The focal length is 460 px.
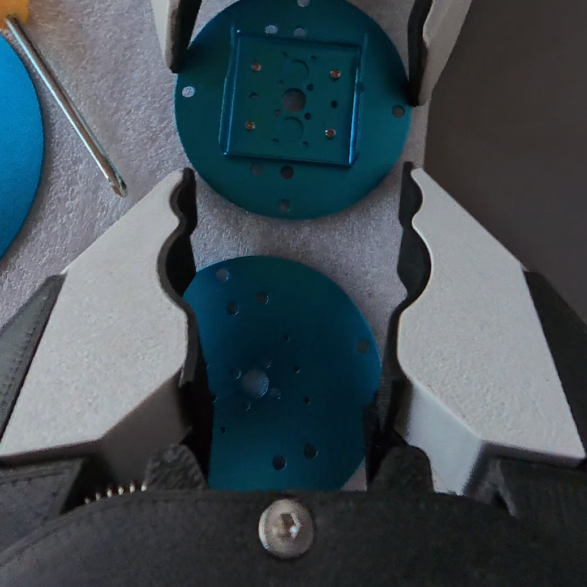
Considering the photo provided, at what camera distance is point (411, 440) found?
7.8 cm

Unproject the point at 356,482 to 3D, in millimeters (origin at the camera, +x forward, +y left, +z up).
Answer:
(155, -20, -56)

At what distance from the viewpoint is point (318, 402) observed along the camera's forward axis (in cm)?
15.2

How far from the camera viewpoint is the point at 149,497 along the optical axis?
0.059 metres

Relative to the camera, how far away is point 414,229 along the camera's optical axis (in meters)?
0.101

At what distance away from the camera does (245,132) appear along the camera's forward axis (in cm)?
14.6

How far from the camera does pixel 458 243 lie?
9.7cm

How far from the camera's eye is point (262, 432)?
0.500ft

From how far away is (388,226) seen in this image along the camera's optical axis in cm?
15.1

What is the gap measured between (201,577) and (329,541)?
0.014 m

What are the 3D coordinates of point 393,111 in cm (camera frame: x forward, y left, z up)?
(14.6, -3.5, 6.3)

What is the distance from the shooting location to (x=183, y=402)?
7.7 centimetres

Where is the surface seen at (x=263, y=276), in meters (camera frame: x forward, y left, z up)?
(0.151, 0.009, 0.007)
